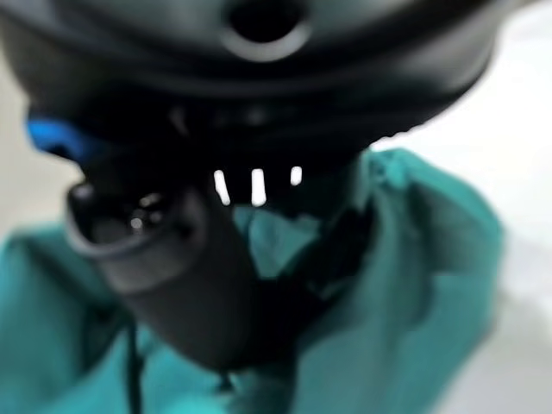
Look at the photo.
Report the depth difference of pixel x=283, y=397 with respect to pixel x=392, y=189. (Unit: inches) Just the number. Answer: -2.4
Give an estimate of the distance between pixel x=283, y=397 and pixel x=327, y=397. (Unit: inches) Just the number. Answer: 0.6
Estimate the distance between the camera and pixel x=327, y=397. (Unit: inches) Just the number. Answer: 3.7
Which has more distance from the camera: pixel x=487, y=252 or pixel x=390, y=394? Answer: pixel x=487, y=252
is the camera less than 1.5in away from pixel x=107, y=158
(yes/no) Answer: no
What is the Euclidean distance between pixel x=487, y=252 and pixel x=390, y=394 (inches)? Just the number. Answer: 3.6
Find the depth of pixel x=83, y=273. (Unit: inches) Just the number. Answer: 5.9
